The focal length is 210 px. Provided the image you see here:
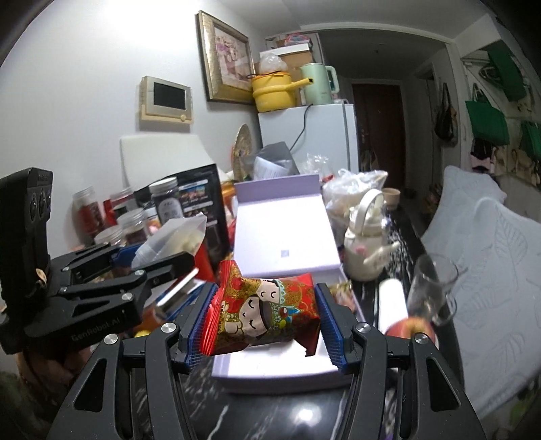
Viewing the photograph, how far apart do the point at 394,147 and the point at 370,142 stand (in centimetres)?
46.4

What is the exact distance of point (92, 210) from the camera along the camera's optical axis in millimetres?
340

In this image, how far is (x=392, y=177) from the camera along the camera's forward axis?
3199 mm

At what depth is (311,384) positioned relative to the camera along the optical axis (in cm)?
22.7

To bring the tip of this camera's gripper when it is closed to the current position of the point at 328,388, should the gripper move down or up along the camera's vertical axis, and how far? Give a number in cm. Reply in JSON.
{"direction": "down", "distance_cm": 19.1}

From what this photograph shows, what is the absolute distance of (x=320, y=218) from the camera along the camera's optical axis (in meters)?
0.483

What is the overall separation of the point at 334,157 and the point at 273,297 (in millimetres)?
1038

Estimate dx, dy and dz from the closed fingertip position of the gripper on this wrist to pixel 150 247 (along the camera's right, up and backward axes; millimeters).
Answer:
(-93, 23, -18)

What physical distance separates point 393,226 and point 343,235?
24.2cm

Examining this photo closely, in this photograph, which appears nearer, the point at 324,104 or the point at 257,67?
the point at 324,104

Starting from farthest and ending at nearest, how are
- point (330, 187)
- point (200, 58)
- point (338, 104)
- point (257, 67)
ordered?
point (257, 67), point (338, 104), point (200, 58), point (330, 187)

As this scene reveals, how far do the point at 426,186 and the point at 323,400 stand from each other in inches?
129.95

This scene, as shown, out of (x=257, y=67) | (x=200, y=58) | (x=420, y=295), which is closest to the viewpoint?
(x=420, y=295)

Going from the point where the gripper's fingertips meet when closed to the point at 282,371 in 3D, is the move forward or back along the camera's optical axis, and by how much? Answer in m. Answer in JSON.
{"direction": "forward", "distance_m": 0.138}

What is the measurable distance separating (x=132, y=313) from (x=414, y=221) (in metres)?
2.778

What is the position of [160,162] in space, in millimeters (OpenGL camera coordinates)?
(-321, 208, -552)

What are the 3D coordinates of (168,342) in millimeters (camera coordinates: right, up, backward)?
(-36, -41, -63)

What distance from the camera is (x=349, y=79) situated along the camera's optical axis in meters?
2.726

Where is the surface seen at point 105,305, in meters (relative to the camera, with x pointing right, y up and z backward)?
(-0.084, -0.039, -0.080)

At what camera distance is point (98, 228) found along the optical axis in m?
0.357

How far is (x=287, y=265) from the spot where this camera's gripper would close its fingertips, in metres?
0.294

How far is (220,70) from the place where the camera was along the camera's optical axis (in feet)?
2.276

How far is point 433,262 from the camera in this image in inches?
11.15

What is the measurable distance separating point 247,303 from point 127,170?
1.801 ft

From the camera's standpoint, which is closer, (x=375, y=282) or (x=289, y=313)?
(x=289, y=313)

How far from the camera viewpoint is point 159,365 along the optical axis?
0.050 m

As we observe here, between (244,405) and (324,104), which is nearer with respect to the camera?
(244,405)
